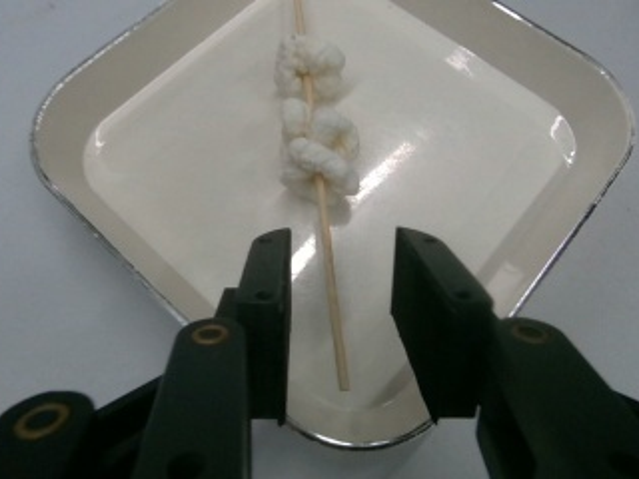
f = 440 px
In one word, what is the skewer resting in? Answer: Tray
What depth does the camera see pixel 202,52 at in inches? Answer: 6.4
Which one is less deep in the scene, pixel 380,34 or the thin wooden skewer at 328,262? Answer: thin wooden skewer at 328,262
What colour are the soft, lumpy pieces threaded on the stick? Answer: White
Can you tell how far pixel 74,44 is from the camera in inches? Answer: 6.4
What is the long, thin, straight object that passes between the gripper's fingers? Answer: It is a thin wooden skewer.
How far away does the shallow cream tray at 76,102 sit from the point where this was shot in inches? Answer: 5.4
